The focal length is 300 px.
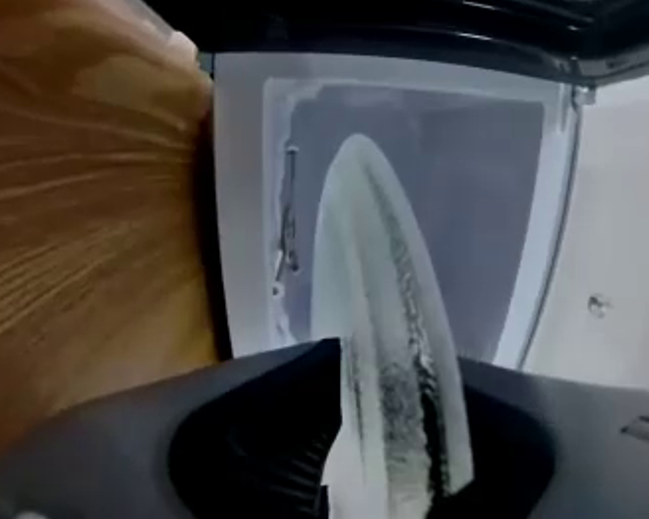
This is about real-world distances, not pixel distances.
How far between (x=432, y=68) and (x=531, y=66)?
0.05 metres

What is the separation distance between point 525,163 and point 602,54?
85 millimetres

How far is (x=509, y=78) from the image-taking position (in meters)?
0.13

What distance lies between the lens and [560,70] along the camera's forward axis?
109mm

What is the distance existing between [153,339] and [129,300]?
0.103 feet

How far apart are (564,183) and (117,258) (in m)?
0.26

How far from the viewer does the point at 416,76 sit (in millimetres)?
131

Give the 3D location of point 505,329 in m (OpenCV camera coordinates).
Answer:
(0.134, 0.058, 0.205)

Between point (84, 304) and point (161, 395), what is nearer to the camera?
point (161, 395)

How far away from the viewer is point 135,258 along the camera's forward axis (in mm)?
137

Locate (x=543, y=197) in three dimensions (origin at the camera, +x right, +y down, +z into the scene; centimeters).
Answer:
(14.1, -3.5, 16.1)

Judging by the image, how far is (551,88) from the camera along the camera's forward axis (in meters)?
0.13

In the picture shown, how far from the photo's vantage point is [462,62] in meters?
0.11

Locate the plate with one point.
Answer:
[392, 369]

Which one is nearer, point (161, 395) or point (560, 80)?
point (161, 395)

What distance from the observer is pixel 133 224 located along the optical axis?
0.434ft

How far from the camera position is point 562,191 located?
157 millimetres
